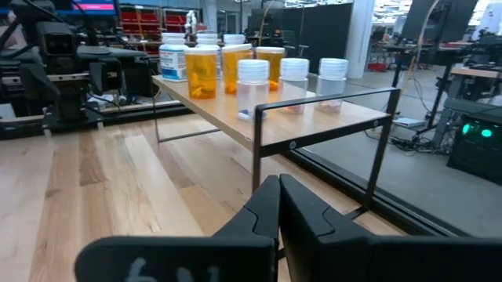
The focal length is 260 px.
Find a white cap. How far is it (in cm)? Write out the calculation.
Position in the image: (293, 66)
Edge pixels: (280, 68), (308, 68)
Apparent size = 308 − 280 = 28 px
Actual size ≈ 3.3 cm
Distance = focal length × actual size / apparent size = 260 × 3.3 / 28 = 30.6 cm
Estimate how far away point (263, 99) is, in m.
0.27
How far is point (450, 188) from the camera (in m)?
1.57
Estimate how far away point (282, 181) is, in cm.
9.7
